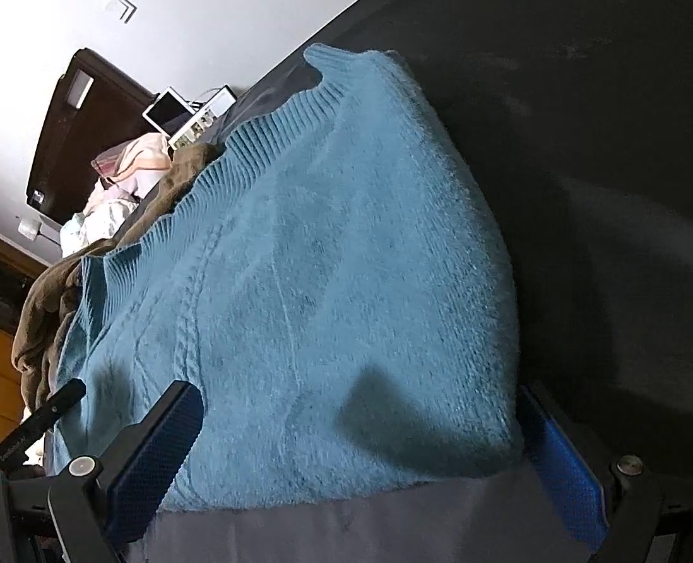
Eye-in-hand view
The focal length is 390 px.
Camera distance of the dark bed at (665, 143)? 113 mm
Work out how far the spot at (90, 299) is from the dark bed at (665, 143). 532 mm
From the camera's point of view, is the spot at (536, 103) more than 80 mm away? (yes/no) yes
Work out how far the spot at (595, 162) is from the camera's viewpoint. 135 mm
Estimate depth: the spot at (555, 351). 121 mm
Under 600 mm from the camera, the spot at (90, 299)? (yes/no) yes
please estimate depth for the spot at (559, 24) 175 mm
